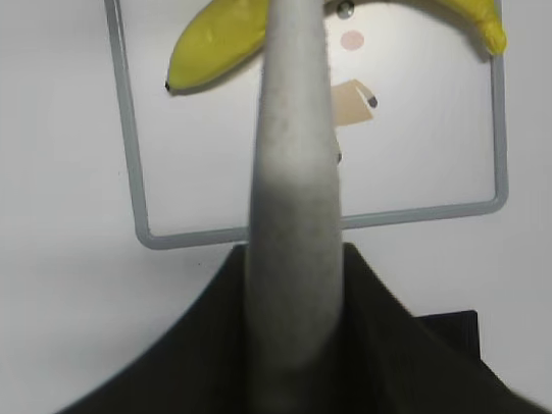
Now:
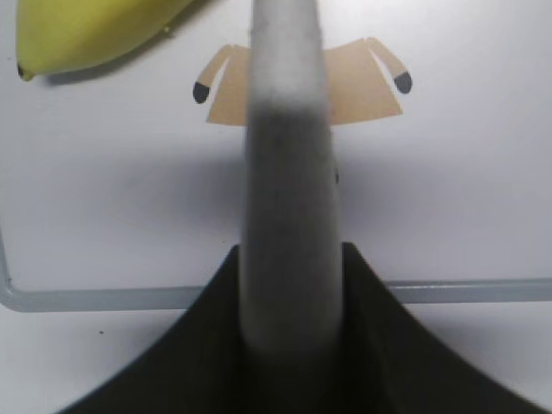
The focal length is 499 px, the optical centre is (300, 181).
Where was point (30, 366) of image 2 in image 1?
[151, 290]
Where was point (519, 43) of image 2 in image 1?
[428, 80]
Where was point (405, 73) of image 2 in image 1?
[373, 97]
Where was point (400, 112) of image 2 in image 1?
[372, 118]
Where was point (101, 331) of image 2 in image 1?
[199, 263]
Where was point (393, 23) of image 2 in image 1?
[365, 72]
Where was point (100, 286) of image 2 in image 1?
[203, 229]
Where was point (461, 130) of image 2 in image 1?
[403, 125]
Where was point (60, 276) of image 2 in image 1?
[178, 225]
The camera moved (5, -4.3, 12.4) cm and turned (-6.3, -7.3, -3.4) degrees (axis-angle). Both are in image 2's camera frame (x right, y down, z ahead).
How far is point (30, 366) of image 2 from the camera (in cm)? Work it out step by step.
In image 1: (151, 290)
Lens distortion: small
Without the rotation = (151, 290) rotated by (6.3, 7.3, 3.4) degrees = (216, 225)
Disparity in x = 216 - 30 = 186 px
Pixels from centre = 216 - 300 = -84 px
Depth = (focal length * move right - pixels from centre * move ahead) / disparity = (499 * 5 - (-84) * 12.4) / 186 = (2495 - (-1041.6)) / 186 = 3536.6 / 186 = 19.0 cm
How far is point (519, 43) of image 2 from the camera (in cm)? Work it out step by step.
In image 1: (428, 80)
Lens distortion: small
Without the rotation = (428, 80) rotated by (6.3, 7.3, 3.4) degrees = (511, 26)
Disparity in y = 26 - 43 = -17 px
Pixels from centre = 26 - 181 = -155 px
Depth = (focal length * move down - pixels from centre * move ahead) / disparity = (499 * (-4.3) - (-155) * 12.4) / (-17) = (-2145.7 - (-1922)) / (-17) = -223.7 / (-17) = 13.2 cm
